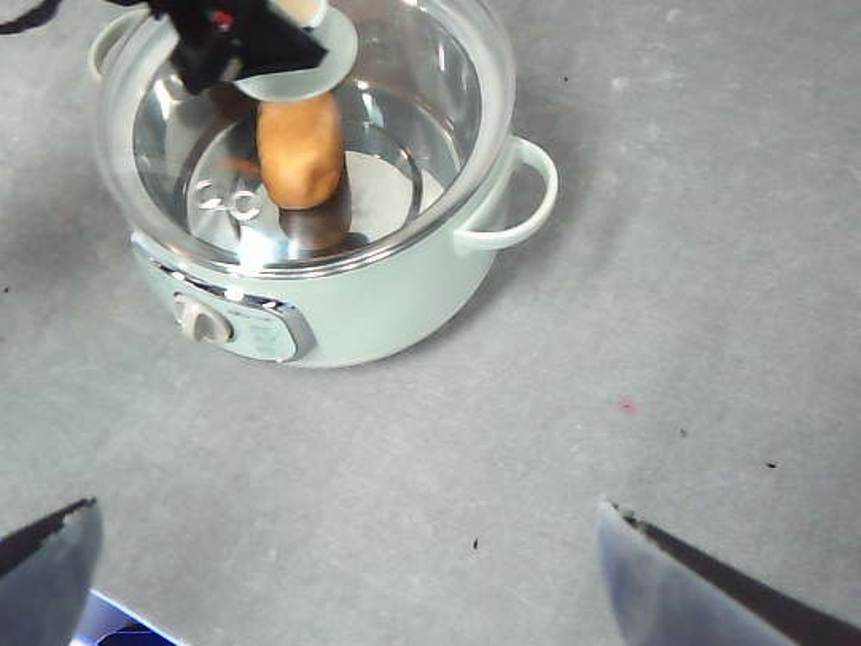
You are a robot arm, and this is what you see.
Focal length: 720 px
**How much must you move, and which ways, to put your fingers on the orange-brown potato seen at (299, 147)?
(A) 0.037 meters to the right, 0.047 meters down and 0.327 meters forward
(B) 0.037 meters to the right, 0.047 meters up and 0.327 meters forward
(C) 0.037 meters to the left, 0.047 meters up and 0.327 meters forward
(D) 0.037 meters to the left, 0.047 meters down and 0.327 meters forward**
(C)

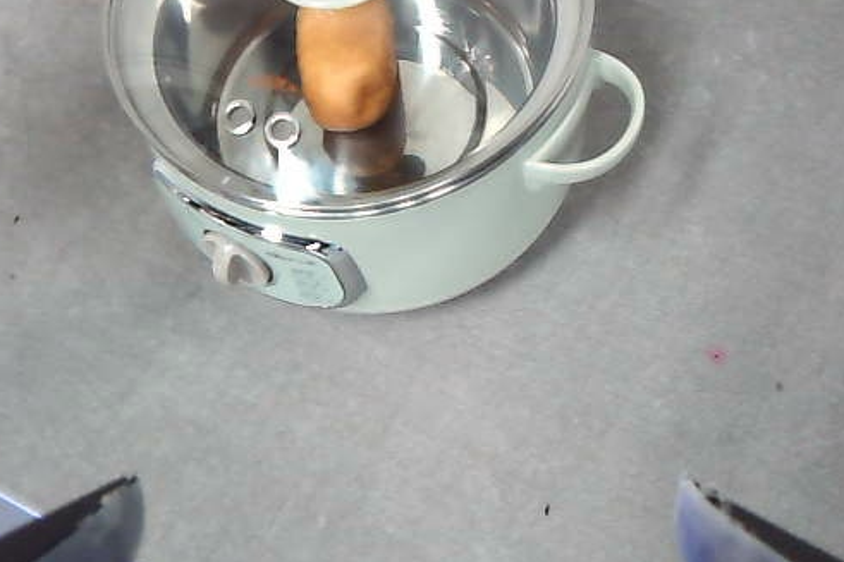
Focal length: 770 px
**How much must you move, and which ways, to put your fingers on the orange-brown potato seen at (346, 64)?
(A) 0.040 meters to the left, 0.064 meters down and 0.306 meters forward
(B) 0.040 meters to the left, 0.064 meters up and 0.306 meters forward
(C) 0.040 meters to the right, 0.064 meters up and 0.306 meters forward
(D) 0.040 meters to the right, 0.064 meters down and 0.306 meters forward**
(B)

